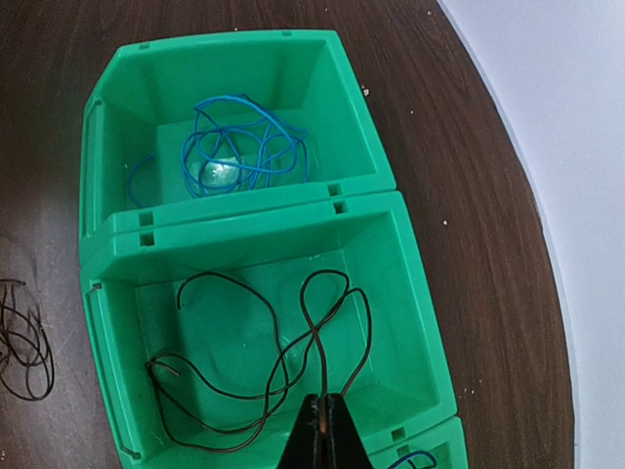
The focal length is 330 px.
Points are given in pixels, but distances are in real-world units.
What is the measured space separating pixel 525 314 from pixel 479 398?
93mm

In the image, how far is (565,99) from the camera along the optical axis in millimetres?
268

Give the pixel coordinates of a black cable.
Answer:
[321, 354]

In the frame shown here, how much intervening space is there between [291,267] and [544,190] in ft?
0.995

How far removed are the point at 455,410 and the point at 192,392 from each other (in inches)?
6.03

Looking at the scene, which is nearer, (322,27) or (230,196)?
(230,196)

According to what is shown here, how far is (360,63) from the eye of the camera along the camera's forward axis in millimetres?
298

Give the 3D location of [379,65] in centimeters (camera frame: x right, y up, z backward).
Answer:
(6.3, 16.9, -30.3)

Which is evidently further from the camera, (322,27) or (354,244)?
(322,27)

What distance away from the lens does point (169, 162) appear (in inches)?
8.72

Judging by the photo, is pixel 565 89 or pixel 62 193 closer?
pixel 62 193

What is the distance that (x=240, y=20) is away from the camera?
0.922 ft

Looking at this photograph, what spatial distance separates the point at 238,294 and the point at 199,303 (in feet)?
0.086

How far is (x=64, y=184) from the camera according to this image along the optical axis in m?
0.198

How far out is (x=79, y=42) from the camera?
0.761 ft

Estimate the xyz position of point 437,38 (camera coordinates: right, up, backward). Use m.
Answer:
(0.150, 0.243, -0.349)

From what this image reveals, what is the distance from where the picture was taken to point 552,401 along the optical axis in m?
0.244

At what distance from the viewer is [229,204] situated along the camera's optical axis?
0.143m
